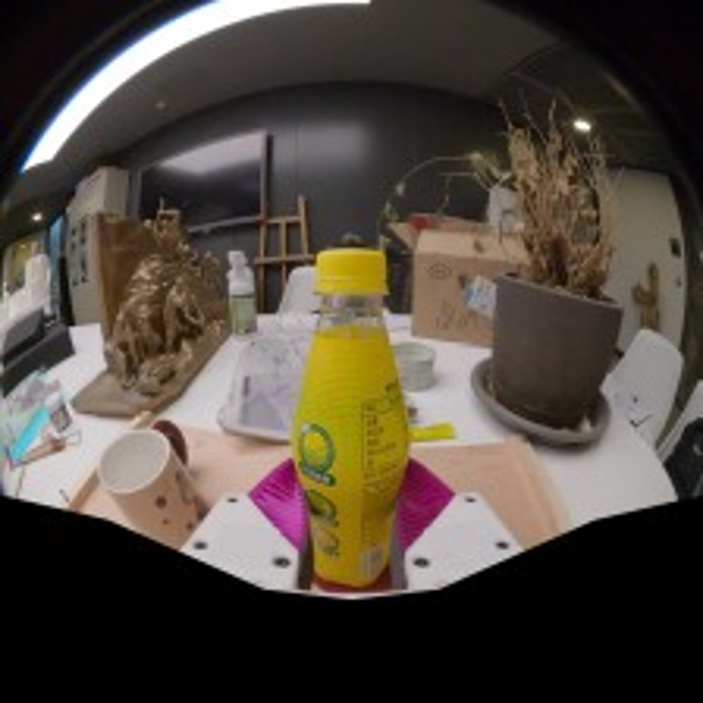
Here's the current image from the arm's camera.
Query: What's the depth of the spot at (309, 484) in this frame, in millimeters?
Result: It's about 109 mm away.
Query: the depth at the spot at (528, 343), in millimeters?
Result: Roughly 297 mm.
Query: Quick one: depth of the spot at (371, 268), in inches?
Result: Maybe 3.9 in.
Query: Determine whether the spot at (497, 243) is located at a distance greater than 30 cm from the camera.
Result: yes
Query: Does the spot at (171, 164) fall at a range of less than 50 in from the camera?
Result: no
